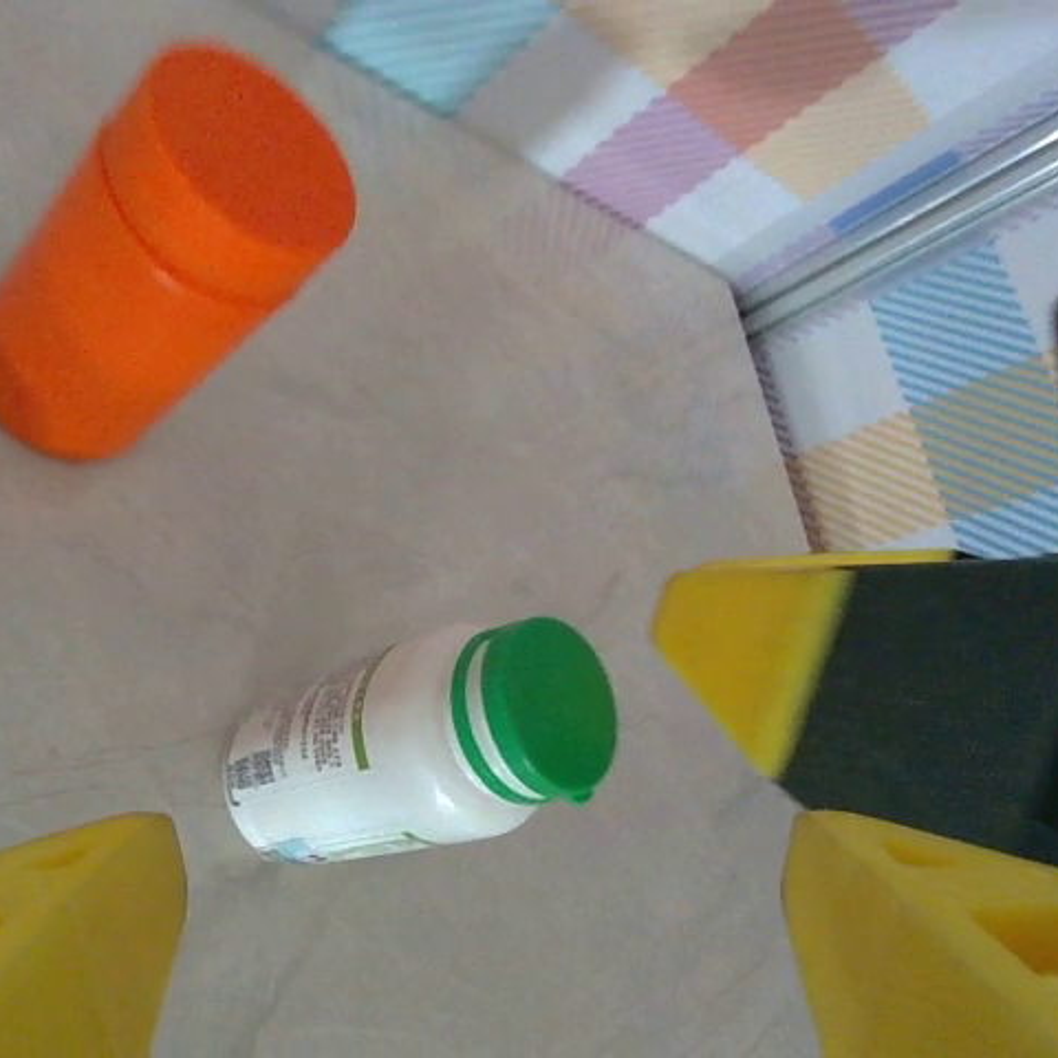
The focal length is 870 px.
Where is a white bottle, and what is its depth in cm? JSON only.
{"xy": [448, 737], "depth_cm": 18.5}
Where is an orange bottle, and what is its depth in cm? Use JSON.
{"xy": [208, 199], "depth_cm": 16.4}
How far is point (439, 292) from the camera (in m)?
0.393
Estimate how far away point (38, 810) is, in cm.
20.7
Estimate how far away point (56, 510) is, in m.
0.235
